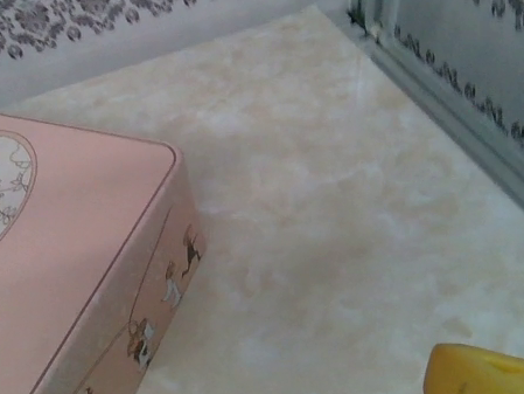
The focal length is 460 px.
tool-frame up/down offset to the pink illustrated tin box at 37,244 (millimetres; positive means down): 46
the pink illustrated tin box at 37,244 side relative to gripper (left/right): left
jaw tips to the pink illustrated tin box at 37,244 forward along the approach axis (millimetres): 120
